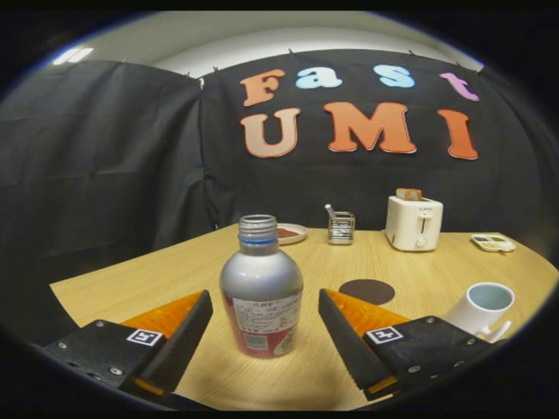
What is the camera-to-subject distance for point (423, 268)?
1.167 ft

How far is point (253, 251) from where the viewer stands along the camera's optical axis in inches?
6.02

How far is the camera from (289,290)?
150 mm

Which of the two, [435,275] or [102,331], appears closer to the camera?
[102,331]

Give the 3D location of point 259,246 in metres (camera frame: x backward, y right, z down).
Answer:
(-0.152, -0.014, 0.031)

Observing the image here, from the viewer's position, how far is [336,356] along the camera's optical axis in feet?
0.535

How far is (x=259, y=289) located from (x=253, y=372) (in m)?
0.108

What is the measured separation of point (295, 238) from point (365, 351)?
1.774 feet

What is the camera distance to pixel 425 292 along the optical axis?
0.866 ft

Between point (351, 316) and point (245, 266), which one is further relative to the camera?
point (245, 266)

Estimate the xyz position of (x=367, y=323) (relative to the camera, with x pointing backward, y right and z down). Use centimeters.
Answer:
(-9.4, 5.0, 6.9)

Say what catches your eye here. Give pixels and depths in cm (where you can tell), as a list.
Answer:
- white cup (480, 308)
- small wire rack (341, 229)
- white toaster (414, 222): 43.6 cm
- table (162, 270)
- plain pale ceiling (244, 22)
- round dark coaster (366, 291): 30.7 cm

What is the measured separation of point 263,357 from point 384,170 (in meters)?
0.768

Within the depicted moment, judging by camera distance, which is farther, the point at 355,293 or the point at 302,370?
the point at 355,293

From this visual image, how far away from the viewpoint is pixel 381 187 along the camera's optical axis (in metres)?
0.743

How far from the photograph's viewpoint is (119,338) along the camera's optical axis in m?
0.055

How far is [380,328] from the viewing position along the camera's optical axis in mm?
86

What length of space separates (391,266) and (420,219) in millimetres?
149
